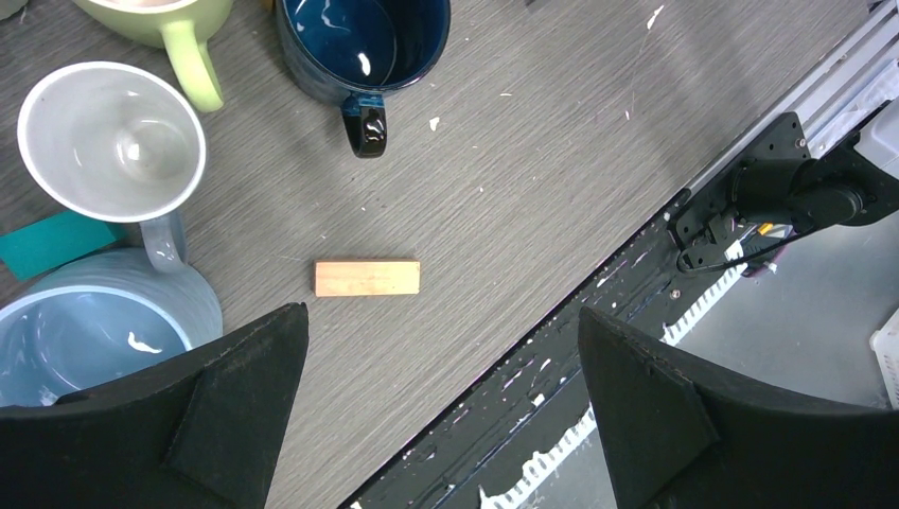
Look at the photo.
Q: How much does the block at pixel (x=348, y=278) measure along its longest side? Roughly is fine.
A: 0.07 meters
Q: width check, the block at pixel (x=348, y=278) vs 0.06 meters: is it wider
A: Nope
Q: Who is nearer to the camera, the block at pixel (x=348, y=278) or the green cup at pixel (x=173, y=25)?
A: The green cup
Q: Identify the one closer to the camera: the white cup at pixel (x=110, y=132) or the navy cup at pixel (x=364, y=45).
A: The white cup
